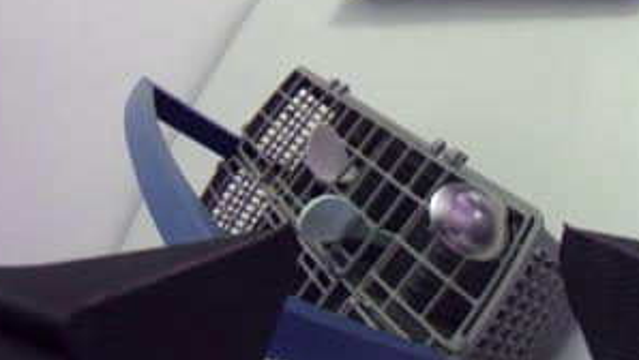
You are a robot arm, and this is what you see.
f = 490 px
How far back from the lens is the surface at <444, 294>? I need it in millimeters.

179 millimeters

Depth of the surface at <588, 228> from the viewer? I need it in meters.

0.263 meters

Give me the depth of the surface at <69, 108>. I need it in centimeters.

63.2 centimeters

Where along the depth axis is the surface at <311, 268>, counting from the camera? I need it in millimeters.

236 millimeters

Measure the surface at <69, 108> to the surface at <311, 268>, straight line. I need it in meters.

0.552 meters

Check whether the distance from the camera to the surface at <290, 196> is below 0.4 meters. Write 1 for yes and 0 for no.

1

